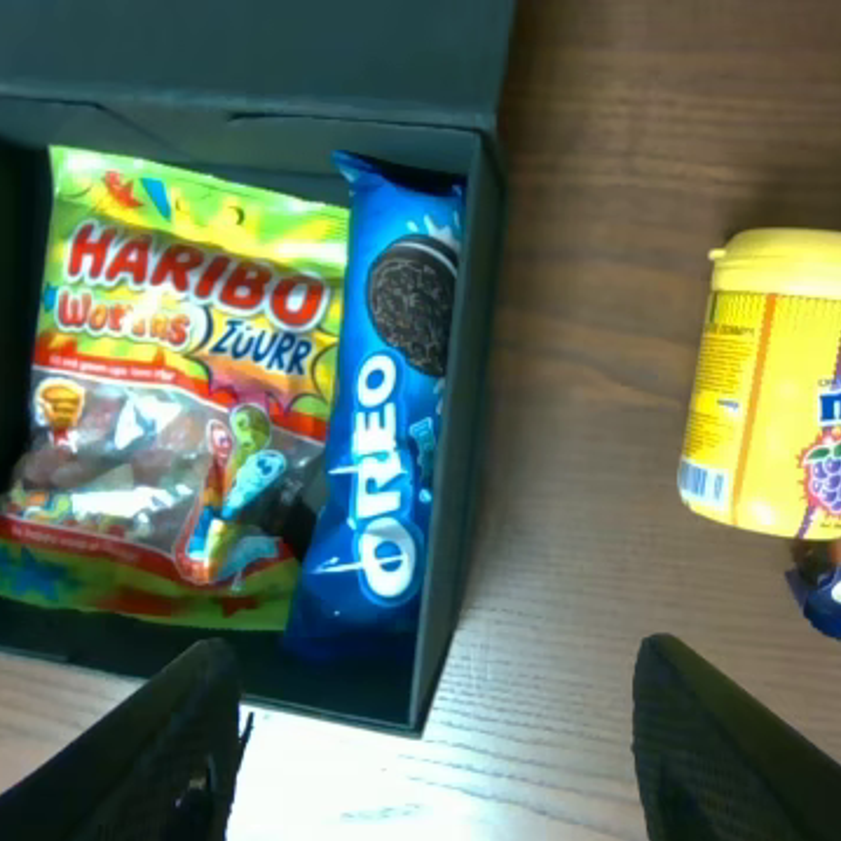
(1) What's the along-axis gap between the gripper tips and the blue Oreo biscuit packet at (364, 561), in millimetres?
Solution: approx. 145 millimetres
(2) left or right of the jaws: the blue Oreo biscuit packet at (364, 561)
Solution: left
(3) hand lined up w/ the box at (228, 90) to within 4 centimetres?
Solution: nope
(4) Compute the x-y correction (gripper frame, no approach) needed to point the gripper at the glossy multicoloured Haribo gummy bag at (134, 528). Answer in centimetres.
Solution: left by 11.6 centimetres, down by 9.3 centimetres
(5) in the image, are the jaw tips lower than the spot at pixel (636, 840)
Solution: nope
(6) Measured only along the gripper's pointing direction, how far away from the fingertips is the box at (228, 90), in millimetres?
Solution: approx. 170 millimetres
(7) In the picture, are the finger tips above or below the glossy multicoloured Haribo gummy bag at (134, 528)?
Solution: below
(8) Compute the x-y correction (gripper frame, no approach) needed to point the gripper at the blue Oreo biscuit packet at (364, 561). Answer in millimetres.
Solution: left by 22 millimetres, down by 82 millimetres
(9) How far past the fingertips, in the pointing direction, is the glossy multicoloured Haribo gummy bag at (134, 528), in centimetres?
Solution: approx. 18.2 centimetres
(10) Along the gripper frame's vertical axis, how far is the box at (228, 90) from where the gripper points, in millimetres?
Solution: up by 67 millimetres
